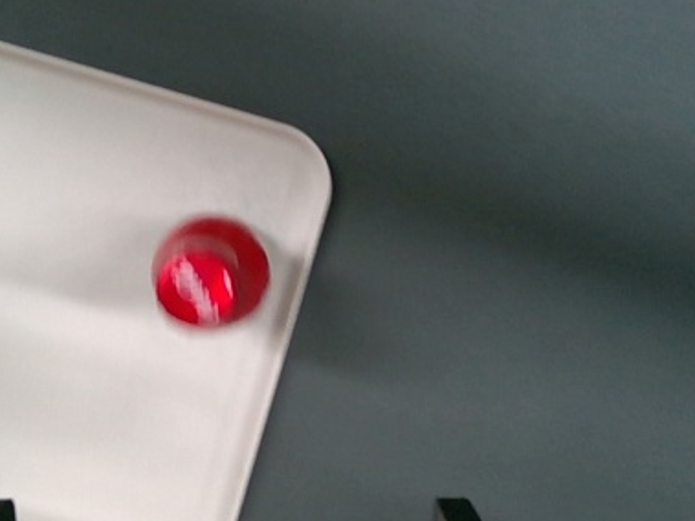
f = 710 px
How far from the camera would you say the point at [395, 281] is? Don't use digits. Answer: Seventeen inches
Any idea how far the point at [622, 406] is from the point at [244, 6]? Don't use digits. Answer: Thirteen inches
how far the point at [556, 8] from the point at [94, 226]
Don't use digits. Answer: Twelve inches
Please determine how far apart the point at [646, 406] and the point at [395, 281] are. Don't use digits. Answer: Seven inches
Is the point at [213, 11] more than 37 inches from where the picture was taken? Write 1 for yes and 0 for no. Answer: 0
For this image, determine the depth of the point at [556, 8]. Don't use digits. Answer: Seventeen inches
